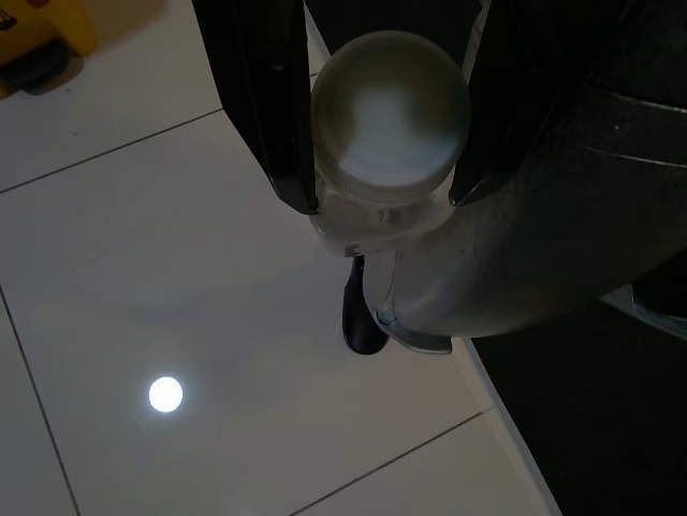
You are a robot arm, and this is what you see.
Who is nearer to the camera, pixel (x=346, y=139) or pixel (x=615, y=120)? pixel (x=615, y=120)
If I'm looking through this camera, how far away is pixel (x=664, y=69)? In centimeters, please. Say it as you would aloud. seven centimetres
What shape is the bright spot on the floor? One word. Round
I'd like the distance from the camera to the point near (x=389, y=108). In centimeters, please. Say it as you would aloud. nine centimetres
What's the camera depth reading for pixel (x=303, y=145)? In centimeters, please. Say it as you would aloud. eight centimetres
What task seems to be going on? The gripper seems to be picking up or carrying a pale, translucent object.
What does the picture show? A dark two-fingered gripper holds a pale, translucent object with a round end above a light tiled floor, with part of a yellow object at the top left.
